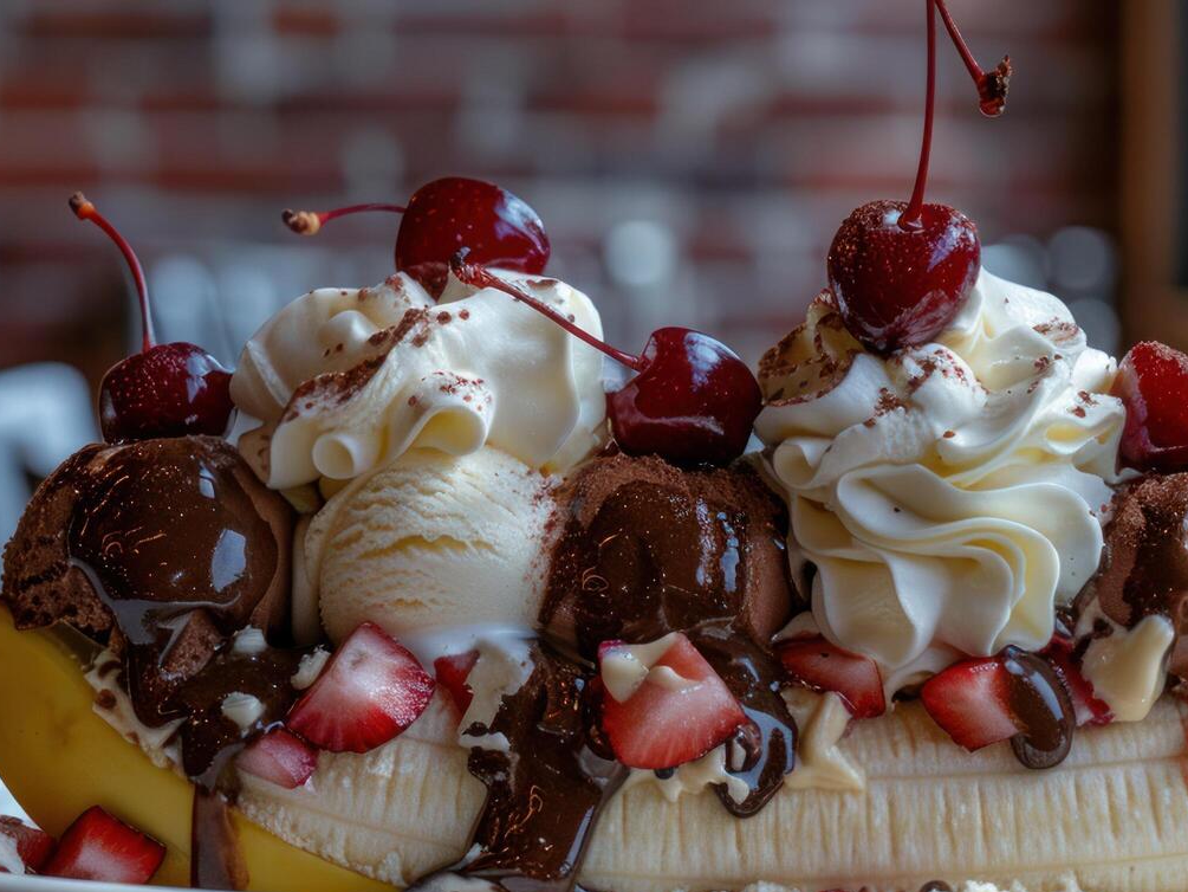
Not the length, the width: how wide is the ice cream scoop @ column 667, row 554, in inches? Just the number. 1
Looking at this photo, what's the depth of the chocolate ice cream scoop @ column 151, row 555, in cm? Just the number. 36
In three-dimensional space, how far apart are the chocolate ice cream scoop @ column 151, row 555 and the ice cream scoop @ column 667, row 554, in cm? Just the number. 6
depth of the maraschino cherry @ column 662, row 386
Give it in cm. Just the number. 38
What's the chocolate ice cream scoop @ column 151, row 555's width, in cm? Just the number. 4
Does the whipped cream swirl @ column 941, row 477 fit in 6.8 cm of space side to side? Yes.
